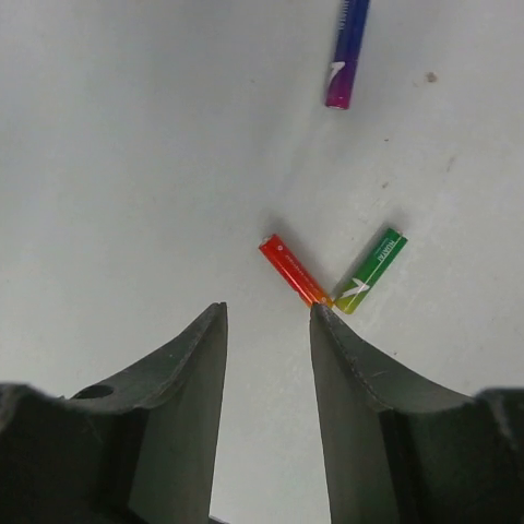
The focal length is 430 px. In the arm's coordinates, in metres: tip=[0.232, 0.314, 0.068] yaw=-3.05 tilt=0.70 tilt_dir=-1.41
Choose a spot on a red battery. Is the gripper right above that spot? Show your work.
Red battery: pixel (274, 250)
Going straight down, the gripper lands at: (275, 280)
Offset right in the picture ≈ 0.000 m
Offset up in the picture ≈ 0.015 m
Picture right, in the arm's axes = (cos(yaw), sin(yaw)) = (cos(-3.05), sin(-3.05)) = (-0.996, -0.091)
Picture up, in the arm's axes = (-sin(yaw), cos(yaw)) = (0.091, -0.996)
Move = offset right * picture right + offset up * picture up = 0.000 * (-0.996, -0.091) + 0.015 * (0.091, -0.996) = (0.001, -0.015) m
Target = tip + move = (0.232, 0.314) + (0.001, -0.015) = (0.233, 0.299) m
Distance to move = sqrt(0.001^2 + (-0.015)^2) = 0.015 m
Lined up (within 0.02 m)? 0.015 < 0.02, so yes
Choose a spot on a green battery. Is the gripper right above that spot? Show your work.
Green battery: pixel (391, 245)
Going straight down, the gripper lands at: (275, 280)
Offset right in the picture ≈ 0.051 m
Offset up in the picture ≈ 0.017 m
Picture right, in the arm's axes = (cos(yaw), sin(yaw)) = (cos(-3.05), sin(-3.05)) = (-0.996, -0.091)
Picture up, in the arm's axes = (-sin(yaw), cos(yaw)) = (0.091, -0.996)
Move = offset right * picture right + offset up * picture up = 0.051 * (-0.996, -0.091) + 0.017 * (0.091, -0.996) = (-0.049, -0.022) m
Target = tip + move = (0.232, 0.314) + (-0.049, -0.022) = (0.183, 0.292) m
Distance to move = sqrt((-0.049)^2 + (-0.022)^2) = 0.054 m
Lined up (within 0.02 m)? 0.054 >= 0.02, so no
